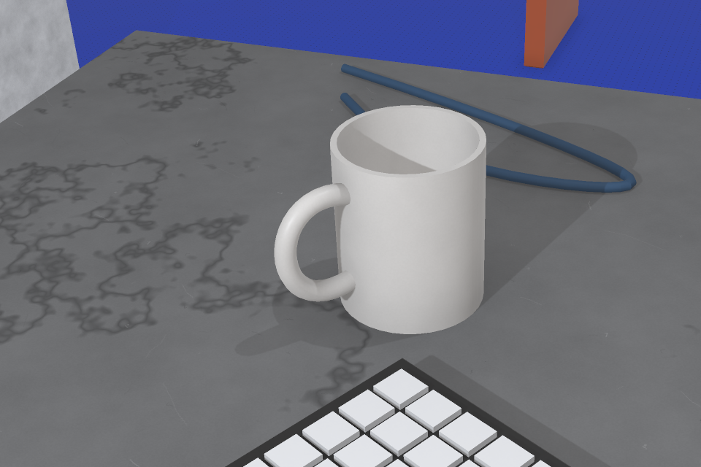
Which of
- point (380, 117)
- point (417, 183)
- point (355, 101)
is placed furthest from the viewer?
point (355, 101)

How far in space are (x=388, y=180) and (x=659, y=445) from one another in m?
0.154

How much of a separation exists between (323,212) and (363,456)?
0.211m

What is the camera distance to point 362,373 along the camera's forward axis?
491 mm

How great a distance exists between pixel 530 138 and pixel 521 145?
0.011m

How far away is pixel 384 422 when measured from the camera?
43.9 cm

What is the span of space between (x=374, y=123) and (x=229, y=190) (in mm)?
139

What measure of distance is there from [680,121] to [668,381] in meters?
0.252

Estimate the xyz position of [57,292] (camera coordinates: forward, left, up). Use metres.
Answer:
(0.557, 0.147, -0.030)

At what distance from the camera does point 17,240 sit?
0.601m

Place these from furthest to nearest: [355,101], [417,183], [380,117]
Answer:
[355,101]
[380,117]
[417,183]

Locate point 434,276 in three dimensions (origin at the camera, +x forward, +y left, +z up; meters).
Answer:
(0.498, -0.038, -0.019)

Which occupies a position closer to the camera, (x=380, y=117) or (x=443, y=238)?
(x=443, y=238)

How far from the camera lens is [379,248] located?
492mm

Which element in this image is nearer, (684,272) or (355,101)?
(684,272)

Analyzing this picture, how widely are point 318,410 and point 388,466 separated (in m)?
0.046

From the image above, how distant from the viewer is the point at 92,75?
785 mm

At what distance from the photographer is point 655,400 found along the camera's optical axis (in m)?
0.467

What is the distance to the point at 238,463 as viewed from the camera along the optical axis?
42.8cm

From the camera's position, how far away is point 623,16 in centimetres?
309.8

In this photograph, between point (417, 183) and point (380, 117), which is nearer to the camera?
point (417, 183)

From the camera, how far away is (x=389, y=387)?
1.499 feet

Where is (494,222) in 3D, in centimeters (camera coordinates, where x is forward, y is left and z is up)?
(59.2, -7.7, 0.6)
